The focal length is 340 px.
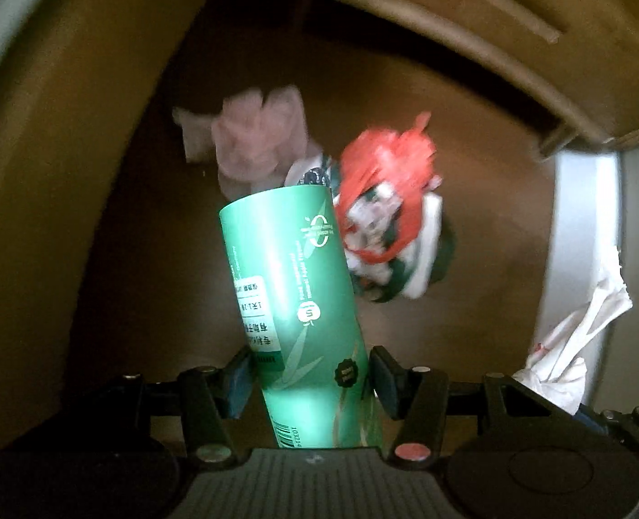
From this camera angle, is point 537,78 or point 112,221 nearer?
point 537,78

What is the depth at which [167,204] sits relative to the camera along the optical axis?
0.35m

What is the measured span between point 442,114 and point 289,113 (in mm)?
218

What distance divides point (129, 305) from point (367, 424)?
12.59 inches

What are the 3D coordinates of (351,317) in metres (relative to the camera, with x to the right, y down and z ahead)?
(0.012, 0.022, 0.128)

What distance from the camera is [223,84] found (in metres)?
0.36

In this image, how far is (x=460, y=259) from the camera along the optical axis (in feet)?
1.29

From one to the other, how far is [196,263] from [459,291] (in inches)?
12.18

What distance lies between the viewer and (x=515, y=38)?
9.29 inches

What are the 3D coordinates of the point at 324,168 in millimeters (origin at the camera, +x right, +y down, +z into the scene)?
(5, -84, 306)

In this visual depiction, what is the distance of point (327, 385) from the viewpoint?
0.387 ft

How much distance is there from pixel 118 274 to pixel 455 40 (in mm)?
444

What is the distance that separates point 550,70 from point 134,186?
0.48 metres

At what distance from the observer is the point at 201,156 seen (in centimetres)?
33.7

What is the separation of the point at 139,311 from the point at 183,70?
11.65 inches

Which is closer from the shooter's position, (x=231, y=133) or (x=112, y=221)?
(x=231, y=133)

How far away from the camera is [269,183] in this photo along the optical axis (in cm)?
31.4

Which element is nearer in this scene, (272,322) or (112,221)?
(272,322)

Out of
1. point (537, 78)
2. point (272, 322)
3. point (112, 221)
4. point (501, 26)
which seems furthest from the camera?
point (112, 221)

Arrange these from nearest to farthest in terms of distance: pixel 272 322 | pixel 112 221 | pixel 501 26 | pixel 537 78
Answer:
pixel 272 322, pixel 501 26, pixel 537 78, pixel 112 221

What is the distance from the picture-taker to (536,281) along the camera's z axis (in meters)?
0.41

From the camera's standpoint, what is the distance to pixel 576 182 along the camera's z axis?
1.243 ft

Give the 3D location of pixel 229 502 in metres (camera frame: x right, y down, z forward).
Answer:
(-0.015, 0.041, 0.045)
